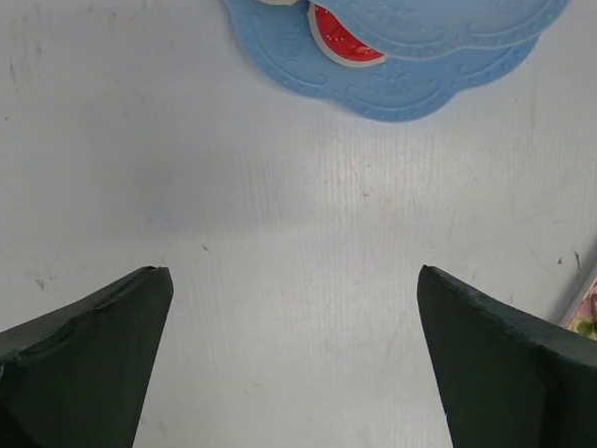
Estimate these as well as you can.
How far left or right should I steer the arm to line up with the top tier?
[1] right: 6.3 cm
[2] left: 6.3 cm
Answer: 1
how far is the top tier in front of gripper along the direction its pointing
[1] 8.2 cm
[2] 14.3 cm
[3] 4.7 cm
Answer: 2
